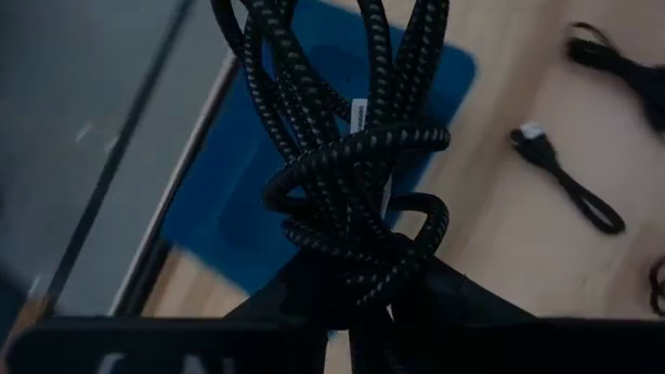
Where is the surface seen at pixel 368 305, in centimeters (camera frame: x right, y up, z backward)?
(0.9, -2.8, -8.3)

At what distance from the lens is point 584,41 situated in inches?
11.81

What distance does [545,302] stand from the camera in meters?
0.288

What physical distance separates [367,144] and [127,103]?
180.3 centimetres

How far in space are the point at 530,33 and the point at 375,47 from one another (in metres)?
0.310

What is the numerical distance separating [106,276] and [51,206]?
47.6 centimetres

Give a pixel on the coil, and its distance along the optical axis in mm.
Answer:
(351, 255), 85 mm

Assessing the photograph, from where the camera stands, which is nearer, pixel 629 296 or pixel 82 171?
pixel 629 296

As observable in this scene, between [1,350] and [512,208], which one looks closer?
[512,208]

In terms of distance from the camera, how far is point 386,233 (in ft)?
0.291

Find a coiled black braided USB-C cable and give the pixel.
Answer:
(355,157)

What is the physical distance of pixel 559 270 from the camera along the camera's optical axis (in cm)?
28.9

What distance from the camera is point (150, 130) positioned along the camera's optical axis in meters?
1.517

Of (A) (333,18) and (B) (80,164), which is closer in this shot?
(A) (333,18)

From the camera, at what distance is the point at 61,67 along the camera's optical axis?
1720 mm

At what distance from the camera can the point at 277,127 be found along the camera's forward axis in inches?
3.93

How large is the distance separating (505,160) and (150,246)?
0.375 meters

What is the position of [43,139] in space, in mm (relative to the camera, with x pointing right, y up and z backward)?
(-1401, 231, -1682)

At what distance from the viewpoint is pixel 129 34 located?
5.365ft
